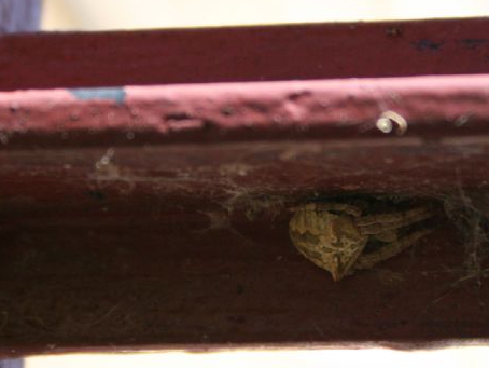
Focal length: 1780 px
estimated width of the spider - 1.0cm.
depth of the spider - 24.8cm.
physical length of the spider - 2.0cm.
